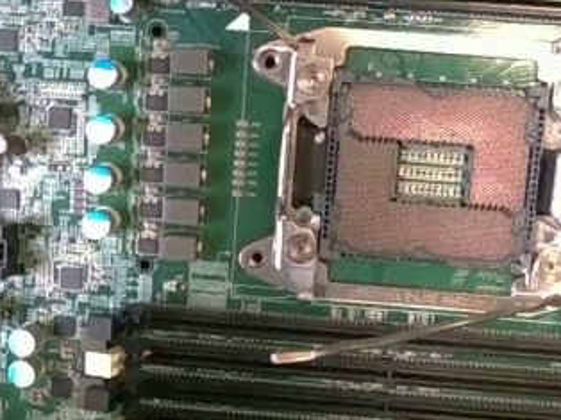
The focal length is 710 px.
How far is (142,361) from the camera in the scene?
7.87 inches

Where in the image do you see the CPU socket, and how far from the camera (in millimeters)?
(426, 163), 199 millimeters

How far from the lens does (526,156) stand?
0.643ft

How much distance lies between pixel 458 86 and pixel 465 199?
0.103 feet

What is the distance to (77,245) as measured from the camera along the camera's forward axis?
206mm

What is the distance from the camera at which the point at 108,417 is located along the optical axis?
20.9cm

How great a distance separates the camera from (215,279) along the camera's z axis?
20.5 cm

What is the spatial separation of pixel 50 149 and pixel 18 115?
13mm

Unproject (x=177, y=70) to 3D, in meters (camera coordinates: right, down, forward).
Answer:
(-0.028, -0.038, 0.195)

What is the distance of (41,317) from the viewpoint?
20.8 centimetres

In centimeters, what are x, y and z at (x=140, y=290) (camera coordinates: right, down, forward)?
(-4.1, 2.4, 20.6)

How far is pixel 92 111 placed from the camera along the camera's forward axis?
7.99 inches

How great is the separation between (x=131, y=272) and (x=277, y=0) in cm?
8.8

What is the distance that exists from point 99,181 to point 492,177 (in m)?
0.11

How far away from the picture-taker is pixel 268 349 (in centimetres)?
20.4

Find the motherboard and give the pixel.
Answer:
(249, 154)
